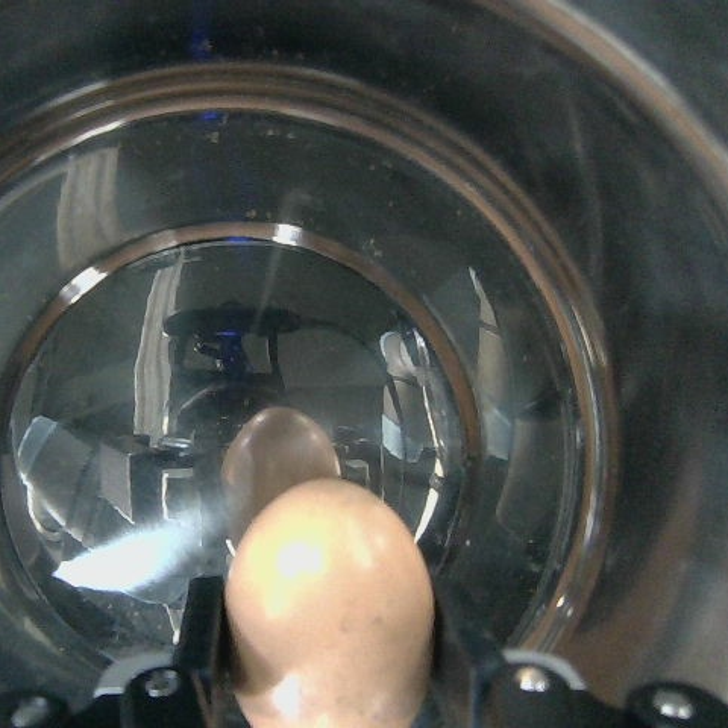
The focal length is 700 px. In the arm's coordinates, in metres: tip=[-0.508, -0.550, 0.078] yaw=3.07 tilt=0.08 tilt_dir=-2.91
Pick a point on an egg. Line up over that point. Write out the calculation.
Egg: at (328, 587)
Going straight down, the gripper lands at: (323, 618)
Error right in the picture: about -0.003 m
Error up in the picture: about 0.020 m
Picture right, in the arm's axes = (cos(yaw), sin(yaw)) = (cos(3.07), sin(3.07)) = (-0.997, 0.072)
Picture up, in the arm's axes = (-sin(yaw), cos(yaw)) = (-0.072, -0.997)
Move = error right * picture right + error up * picture up = -0.003 * (-0.997, 0.072) + 0.020 * (-0.072, -0.997) = (0.002, -0.020) m
Goal = tip + move = (-0.508, -0.550) + (0.002, -0.020) = (-0.506, -0.570) m
Distance to move = sqrt(0.002^2 + (-0.020)^2) = 0.02010 m
Already lined up (within 0.02 m)? 0.02010 >= 0.02, so no
